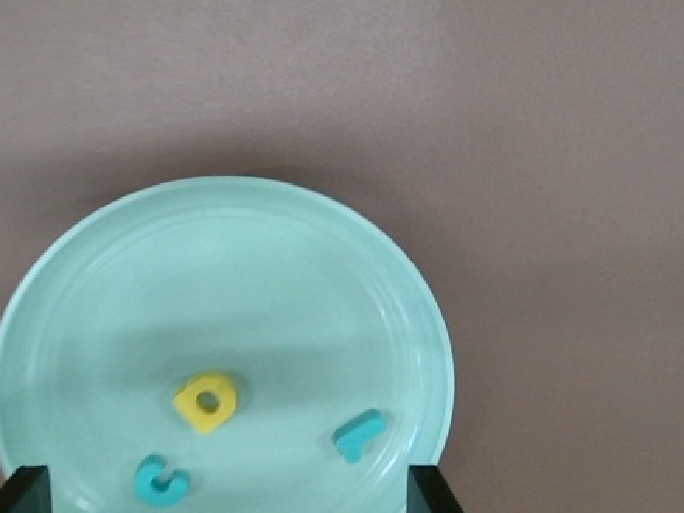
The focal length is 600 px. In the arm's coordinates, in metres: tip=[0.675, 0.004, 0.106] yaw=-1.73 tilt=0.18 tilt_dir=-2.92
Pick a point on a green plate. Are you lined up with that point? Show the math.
Green plate: at (258, 282)
Where the gripper would land: (228, 327)
Offset right in the picture ≈ 0.014 m
Offset up in the picture ≈ 0.020 m
Picture right, in the arm's axes = (cos(yaw), sin(yaw)) = (cos(-1.73), sin(-1.73)) = (-0.159, -0.987)
Picture up, in the arm's axes = (-sin(yaw), cos(yaw)) = (0.987, -0.159)
Move = offset right × picture right + offset up × picture up = 0.014 × (-0.159, -0.987) + 0.020 × (0.987, -0.159) = (0.018, -0.017) m
Target = tip + move = (0.675, 0.004) + (0.018, -0.017) = (0.693, -0.013) m
Distance to move = √(0.018² + (-0.017)²) = 0.025 m
Lined up (within 0.02 m)? 0.025 ≥ 0.02, so no
